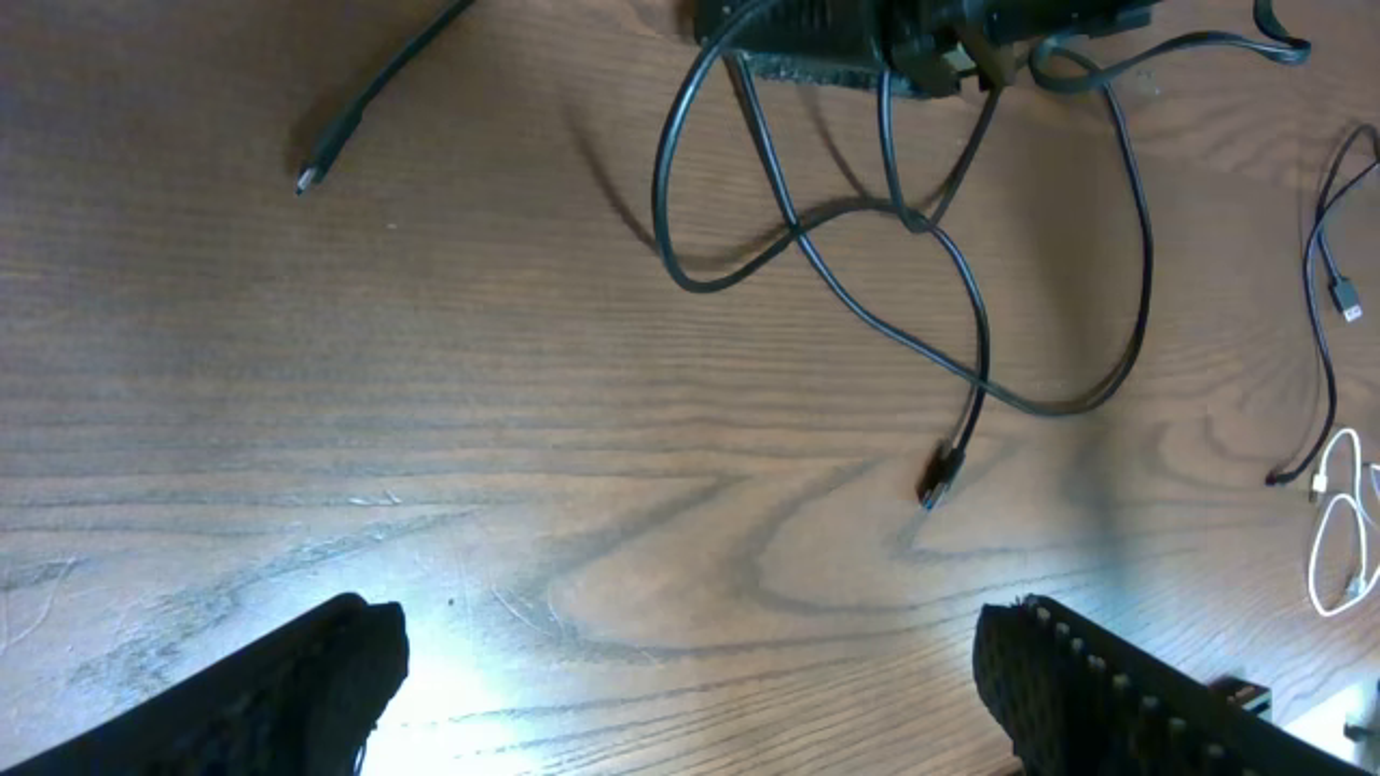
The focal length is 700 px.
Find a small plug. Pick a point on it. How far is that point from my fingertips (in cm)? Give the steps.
Where the fingertips would meet: at (688, 637), depth ~ 9.5 cm
Small plug: at (941, 473), depth ~ 36.9 cm
Forward = object depth - fingertip depth = 36.9 - 9.5 = 27.4 cm
Right of the fingertips ~ 13.0 cm
Down from the fingertips ~ 1.0 cm
Distance = sqrt(forward**2 + right**2 + down**2) = sqrt(27.4**2 + 13.0**2 + 1.0**2) = 30.3 cm
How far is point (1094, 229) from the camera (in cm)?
43.9
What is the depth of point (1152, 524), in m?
0.477
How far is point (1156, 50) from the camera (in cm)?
47.2
